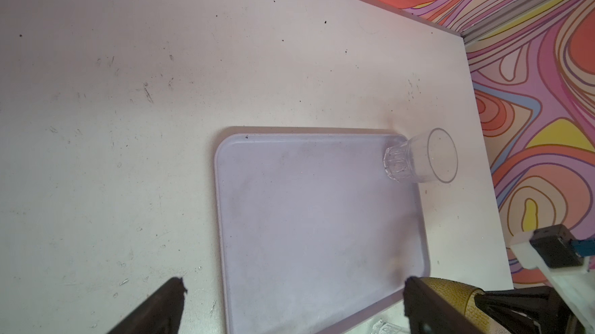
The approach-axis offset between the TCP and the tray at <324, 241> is 0.19 metres.
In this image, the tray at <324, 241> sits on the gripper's right.
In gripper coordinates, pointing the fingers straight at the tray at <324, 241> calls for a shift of 0.05 metres right and 0.16 metres down.
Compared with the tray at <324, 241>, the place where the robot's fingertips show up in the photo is lower.
